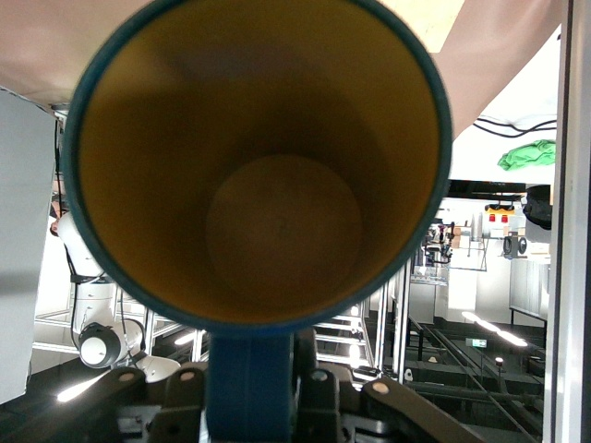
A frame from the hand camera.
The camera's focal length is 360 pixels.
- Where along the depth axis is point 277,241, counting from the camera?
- approximately 5.8in
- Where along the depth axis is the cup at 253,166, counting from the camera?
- approximately 6.0in
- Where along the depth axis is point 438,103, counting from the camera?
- approximately 3.0in
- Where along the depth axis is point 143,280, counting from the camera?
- approximately 3.0in
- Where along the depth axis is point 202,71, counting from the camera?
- approximately 3.9in
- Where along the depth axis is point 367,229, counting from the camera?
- approximately 5.3in
